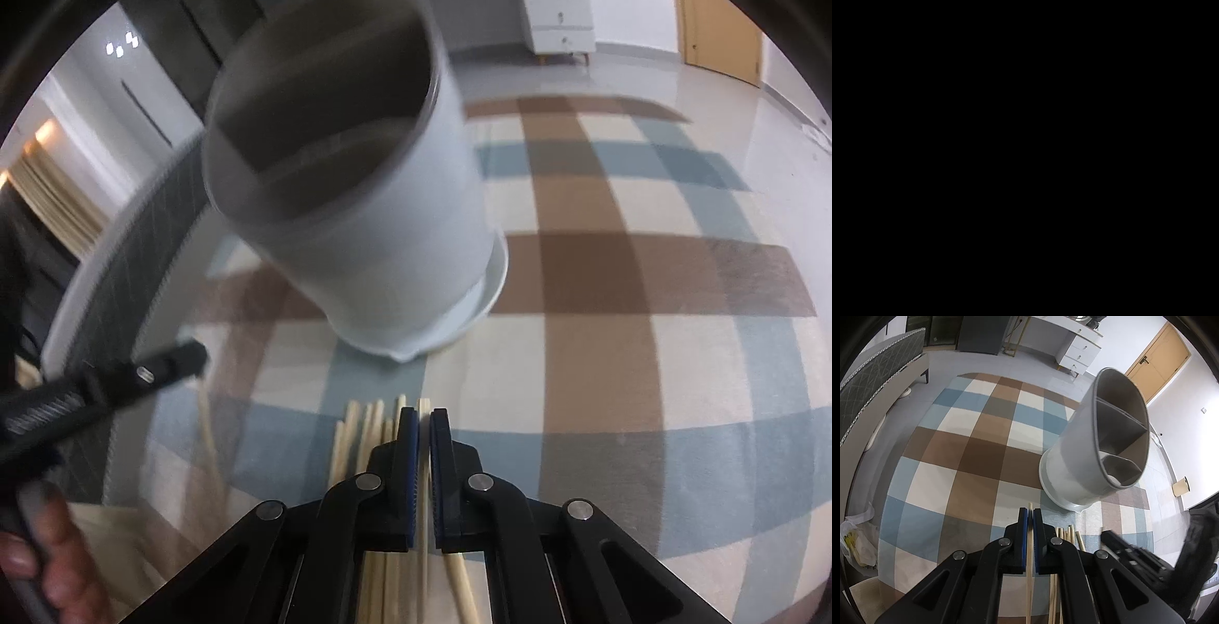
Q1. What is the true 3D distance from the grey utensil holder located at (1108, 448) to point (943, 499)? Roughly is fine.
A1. 9 in

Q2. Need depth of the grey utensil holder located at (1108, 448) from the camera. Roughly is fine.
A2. 7 in

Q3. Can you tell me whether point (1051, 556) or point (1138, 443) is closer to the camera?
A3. point (1051, 556)

